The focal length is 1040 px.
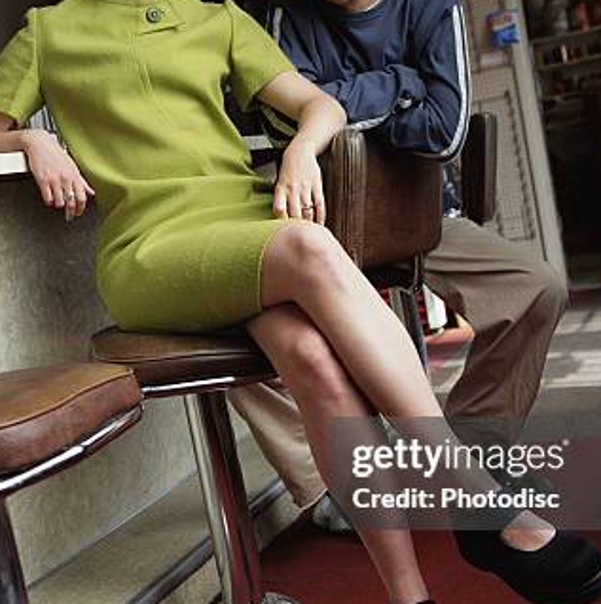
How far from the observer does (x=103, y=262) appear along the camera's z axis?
1652 millimetres

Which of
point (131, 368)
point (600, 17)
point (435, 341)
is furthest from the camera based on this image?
point (600, 17)

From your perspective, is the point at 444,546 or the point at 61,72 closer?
the point at 61,72

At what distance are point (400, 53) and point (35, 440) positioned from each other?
1309 millimetres

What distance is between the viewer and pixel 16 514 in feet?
6.46

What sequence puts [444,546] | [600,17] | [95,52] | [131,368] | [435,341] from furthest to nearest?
1. [600,17]
2. [435,341]
3. [444,546]
4. [95,52]
5. [131,368]

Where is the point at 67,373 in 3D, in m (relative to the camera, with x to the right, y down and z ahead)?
(-0.28, 0.09, 1.23)

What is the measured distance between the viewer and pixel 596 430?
2787 mm

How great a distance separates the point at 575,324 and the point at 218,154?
3.37 meters

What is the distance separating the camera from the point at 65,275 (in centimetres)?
218

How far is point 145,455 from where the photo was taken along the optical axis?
2419mm

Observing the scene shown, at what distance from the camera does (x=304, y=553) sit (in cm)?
225

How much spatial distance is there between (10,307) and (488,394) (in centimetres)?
103

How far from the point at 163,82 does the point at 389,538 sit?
812 mm

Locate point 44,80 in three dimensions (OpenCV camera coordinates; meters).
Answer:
(-0.43, -0.37, 1.72)

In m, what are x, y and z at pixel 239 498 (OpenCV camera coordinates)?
(-0.11, 0.34, 1.81)

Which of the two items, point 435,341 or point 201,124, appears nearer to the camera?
point 201,124

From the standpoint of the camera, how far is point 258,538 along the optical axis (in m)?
2.34

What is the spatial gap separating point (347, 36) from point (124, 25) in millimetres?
573

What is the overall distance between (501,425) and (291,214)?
3.05 ft

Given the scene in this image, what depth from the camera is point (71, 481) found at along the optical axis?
2.13 metres

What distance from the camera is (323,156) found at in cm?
170

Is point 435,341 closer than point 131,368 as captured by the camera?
No
